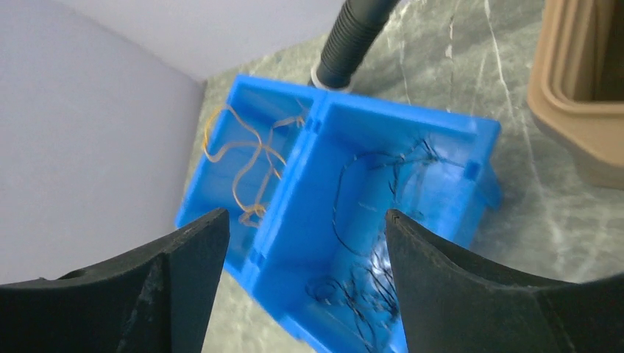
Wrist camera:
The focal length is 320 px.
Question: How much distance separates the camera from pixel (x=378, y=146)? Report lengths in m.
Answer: It's about 0.354 m away.

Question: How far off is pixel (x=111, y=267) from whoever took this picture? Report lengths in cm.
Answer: 7.9 cm, roughly.

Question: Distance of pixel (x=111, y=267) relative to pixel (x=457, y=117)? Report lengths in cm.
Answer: It's about 21.6 cm.

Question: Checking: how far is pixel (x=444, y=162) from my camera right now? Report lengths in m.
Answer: Depth: 0.325 m.

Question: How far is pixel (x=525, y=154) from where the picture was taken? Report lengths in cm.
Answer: Estimated at 29.0 cm.

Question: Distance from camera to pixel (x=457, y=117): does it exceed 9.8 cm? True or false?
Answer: true

